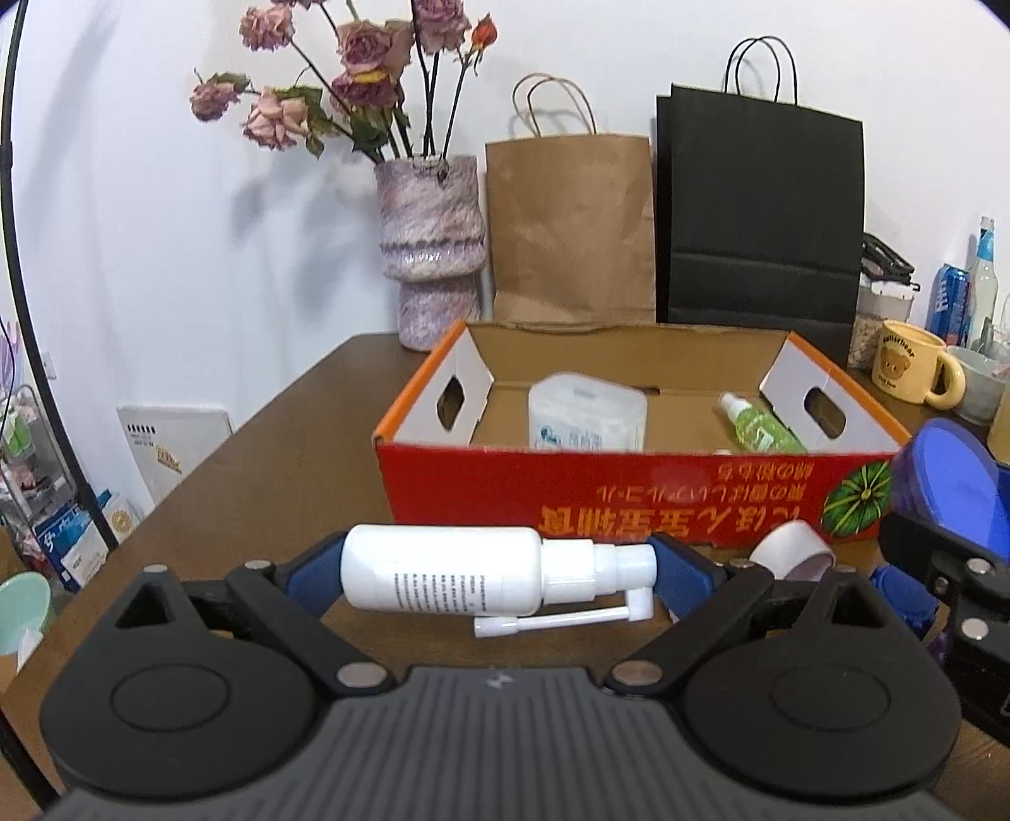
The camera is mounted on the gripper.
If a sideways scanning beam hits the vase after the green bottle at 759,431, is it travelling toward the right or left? left
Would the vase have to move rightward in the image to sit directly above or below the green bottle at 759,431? yes
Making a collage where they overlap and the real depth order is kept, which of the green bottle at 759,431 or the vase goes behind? the vase
